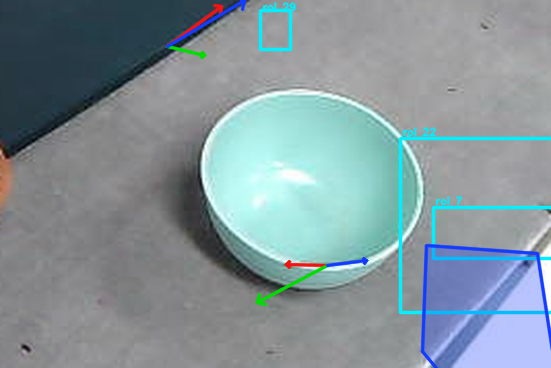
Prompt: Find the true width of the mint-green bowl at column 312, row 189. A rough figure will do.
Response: 12 cm

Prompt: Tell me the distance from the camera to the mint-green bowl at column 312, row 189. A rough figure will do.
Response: 56 cm

